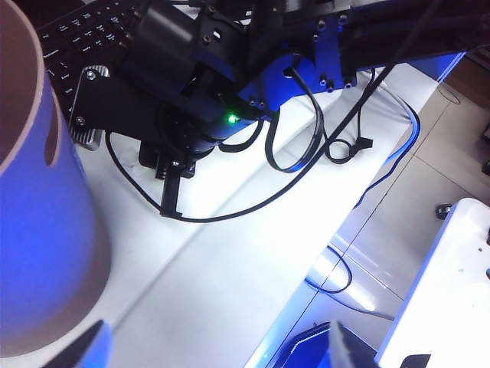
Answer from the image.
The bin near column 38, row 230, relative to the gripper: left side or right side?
left
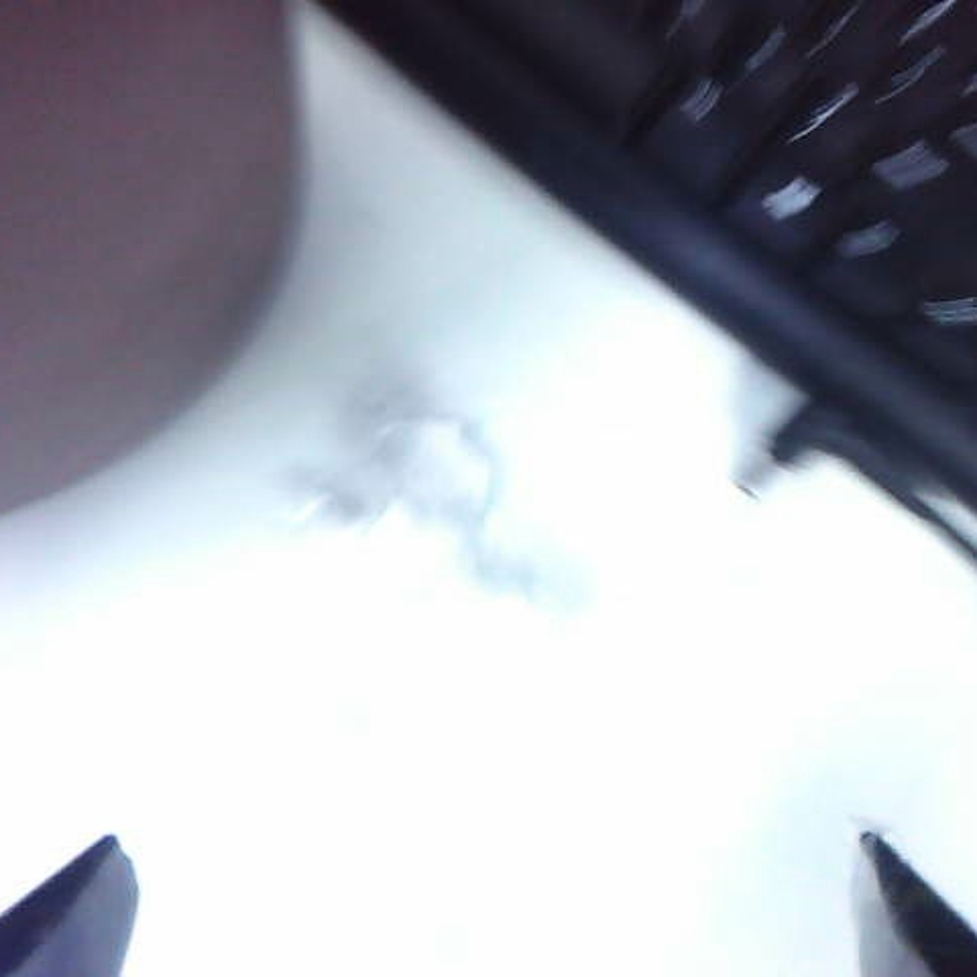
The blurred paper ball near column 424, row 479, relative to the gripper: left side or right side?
left
